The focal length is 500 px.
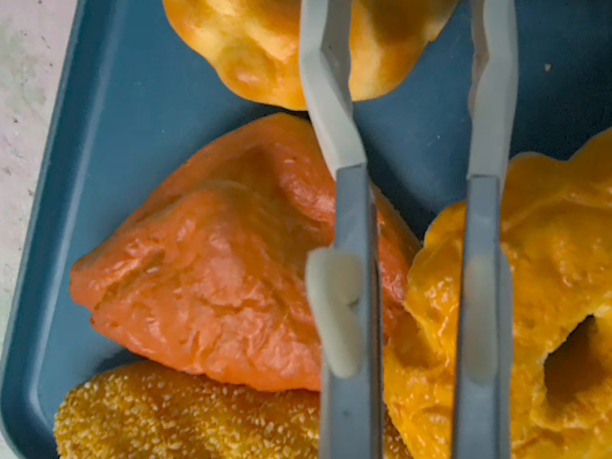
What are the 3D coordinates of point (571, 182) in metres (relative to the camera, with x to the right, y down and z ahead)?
(0.075, -0.012, 0.131)

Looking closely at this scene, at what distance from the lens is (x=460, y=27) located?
17.4 cm

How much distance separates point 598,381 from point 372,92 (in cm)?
11.8

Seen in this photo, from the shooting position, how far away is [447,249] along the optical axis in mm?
139

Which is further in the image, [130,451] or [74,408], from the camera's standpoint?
[74,408]

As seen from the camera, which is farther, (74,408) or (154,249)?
(74,408)

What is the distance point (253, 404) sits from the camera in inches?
7.77

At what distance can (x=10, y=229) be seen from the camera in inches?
9.68

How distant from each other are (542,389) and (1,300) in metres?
0.232

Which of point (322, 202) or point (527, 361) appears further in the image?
point (322, 202)

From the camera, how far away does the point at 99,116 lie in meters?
0.217

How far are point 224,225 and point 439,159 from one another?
83 mm

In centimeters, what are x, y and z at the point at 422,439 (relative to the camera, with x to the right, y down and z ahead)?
(3.8, 6.2, 15.9)

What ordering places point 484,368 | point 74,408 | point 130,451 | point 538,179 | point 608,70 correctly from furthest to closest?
point 74,408
point 130,451
point 608,70
point 538,179
point 484,368

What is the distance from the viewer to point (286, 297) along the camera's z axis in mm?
172

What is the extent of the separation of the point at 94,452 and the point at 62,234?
82 mm

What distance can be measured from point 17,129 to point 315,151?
13.0 cm

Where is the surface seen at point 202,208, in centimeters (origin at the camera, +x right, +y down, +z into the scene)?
(-3.0, -0.6, 17.0)

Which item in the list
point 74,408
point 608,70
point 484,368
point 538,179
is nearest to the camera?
point 484,368

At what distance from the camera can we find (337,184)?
9.3 cm

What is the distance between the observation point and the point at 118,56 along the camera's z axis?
208 mm

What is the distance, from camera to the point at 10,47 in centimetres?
22.1

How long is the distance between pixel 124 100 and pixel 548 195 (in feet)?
0.533
